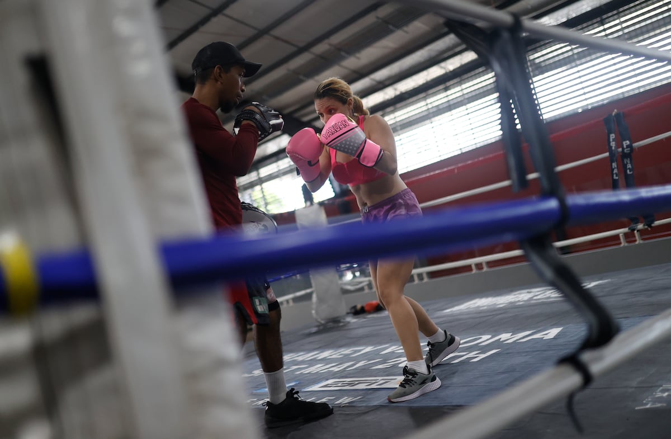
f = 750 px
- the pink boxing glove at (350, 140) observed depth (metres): 3.18
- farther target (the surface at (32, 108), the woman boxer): woman boxer
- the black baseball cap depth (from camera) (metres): 3.02
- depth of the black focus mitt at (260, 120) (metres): 3.08
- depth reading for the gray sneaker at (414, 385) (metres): 3.10
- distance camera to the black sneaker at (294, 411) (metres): 3.16
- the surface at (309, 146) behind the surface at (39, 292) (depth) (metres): 2.23
